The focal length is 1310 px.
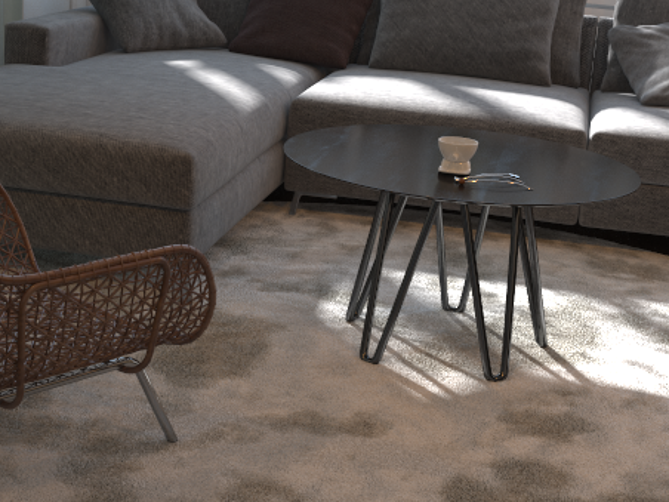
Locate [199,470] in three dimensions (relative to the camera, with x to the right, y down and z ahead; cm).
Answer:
(-25, 41, 246)

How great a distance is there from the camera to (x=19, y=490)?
2.33m

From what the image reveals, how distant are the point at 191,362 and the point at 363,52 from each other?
7.30ft

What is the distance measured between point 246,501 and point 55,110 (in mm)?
1540

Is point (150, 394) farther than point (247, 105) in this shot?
No

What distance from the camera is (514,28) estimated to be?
466cm

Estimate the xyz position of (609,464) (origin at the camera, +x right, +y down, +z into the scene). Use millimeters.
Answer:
(548, 425, 2612)

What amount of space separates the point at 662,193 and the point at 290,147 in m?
1.47

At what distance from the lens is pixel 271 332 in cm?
321

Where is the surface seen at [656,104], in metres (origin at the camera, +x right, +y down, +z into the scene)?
(1.08, -0.49, 4.38)

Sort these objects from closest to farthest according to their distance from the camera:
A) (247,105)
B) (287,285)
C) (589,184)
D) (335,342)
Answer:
(589,184) < (335,342) < (287,285) < (247,105)

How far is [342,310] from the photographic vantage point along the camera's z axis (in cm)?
341

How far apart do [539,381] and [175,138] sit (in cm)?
112

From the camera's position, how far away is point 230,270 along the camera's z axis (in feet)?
12.1

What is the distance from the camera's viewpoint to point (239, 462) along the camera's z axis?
8.20 feet

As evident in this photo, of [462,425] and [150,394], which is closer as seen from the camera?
[150,394]

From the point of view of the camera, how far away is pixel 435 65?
4.70 metres

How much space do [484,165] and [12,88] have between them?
147 centimetres

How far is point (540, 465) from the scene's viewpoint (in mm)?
2586

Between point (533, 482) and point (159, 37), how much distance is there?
8.84 ft

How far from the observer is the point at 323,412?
2.75m

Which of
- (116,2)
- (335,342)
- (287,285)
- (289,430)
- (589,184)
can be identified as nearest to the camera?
(289,430)

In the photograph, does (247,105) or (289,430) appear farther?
(247,105)
